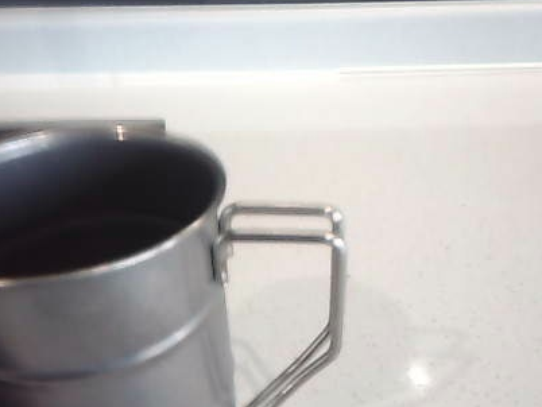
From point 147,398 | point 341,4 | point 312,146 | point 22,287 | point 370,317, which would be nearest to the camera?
point 22,287

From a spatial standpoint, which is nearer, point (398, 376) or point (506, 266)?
point (398, 376)

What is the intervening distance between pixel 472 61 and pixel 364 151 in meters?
0.187

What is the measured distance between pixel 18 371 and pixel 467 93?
451 millimetres

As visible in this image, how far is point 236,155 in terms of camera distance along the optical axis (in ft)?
1.360

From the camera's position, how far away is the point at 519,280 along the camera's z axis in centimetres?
28.2

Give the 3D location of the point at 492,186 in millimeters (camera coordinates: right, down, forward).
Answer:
(134, -10, 365)

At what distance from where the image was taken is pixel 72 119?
0.478 metres

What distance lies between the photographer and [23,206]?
18.5 cm

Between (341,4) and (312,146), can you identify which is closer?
(312,146)

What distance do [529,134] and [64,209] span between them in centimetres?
34.7

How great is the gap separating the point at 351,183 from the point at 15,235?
8.94 inches

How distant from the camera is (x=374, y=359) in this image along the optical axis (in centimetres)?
24.1

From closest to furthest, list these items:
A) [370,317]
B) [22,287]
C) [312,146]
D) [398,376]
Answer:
[22,287], [398,376], [370,317], [312,146]

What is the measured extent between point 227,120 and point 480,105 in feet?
0.651

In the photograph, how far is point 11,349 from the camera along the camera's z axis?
129 mm

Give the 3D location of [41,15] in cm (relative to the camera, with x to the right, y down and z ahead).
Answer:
(-19.0, -15.5, 53.6)

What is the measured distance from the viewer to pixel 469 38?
52.7cm

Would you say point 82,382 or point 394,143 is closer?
point 82,382

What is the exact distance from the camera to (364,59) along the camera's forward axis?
1.761 ft

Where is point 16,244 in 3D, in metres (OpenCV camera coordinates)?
(-0.075, 0.012, 0.187)

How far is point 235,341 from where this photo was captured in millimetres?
252
